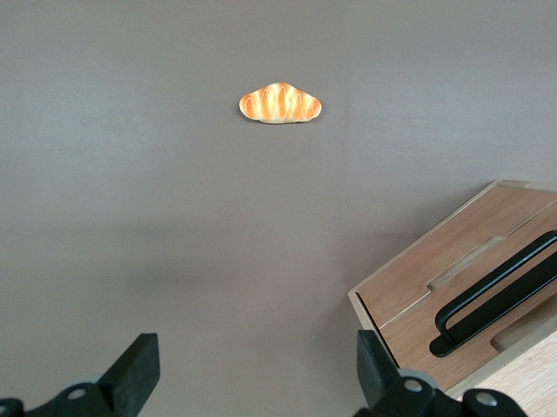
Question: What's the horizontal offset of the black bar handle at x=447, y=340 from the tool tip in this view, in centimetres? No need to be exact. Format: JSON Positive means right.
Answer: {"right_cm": 19}

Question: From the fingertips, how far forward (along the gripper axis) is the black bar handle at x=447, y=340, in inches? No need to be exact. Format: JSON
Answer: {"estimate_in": 7}

